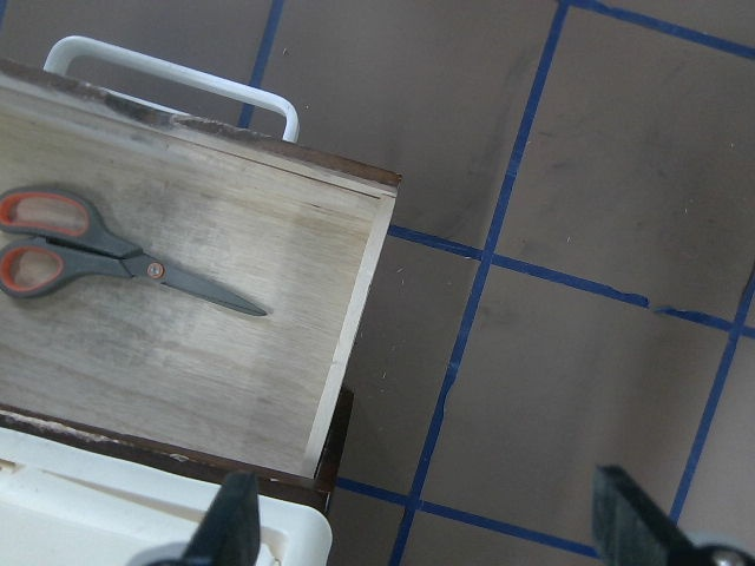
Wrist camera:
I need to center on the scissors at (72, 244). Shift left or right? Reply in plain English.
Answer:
Relative to the gripper, the scissors at (72, 244) is on the left.
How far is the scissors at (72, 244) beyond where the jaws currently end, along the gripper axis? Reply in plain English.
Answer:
The forward distance from the fingertips along the approach axis to the scissors at (72, 244) is 0.220 metres.
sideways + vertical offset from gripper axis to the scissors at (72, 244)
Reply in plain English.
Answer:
The alignment correction needed for the scissors at (72, 244) in the gripper frame is 0.225 metres left and 0.062 metres up.
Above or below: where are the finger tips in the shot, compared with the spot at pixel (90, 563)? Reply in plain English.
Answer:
The finger tips appear above the spot at pixel (90, 563) in the shot.
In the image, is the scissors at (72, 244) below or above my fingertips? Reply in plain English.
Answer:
In the image, the scissors at (72, 244) is above the fingertips.
